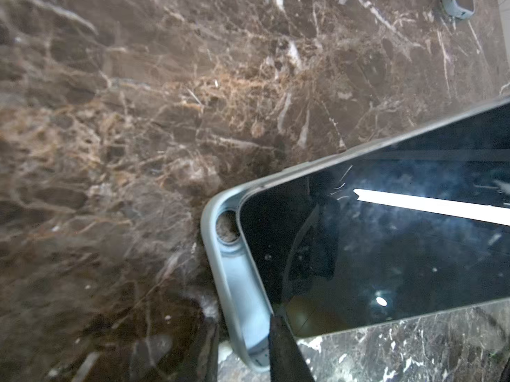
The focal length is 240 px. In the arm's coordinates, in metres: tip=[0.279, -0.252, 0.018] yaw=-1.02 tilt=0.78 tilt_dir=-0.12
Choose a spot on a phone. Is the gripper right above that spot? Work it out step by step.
Phone: at (431, 221)
Spot straight below the gripper: (236, 330)
Error right in the image ≈ 0.052 m
Error up in the image ≈ 0.041 m
Image right, in the arm's axes = (cos(yaw), sin(yaw)) = (cos(-1.02), sin(-1.02)) = (0.523, -0.852)
Image up, in the arm's axes = (-sin(yaw), cos(yaw)) = (0.852, 0.523)
Move = error right × image right + error up × image up = 0.052 × (0.523, -0.852) + 0.041 × (0.852, 0.523) = (0.062, -0.023) m
Target = tip + move = (0.279, -0.252) + (0.062, -0.023) = (0.341, -0.275) m
Length of the move = √(0.062² + (-0.023)²) = 0.066 m
Lined up (within 0.02 m)? 0.066 ≥ 0.02, so no
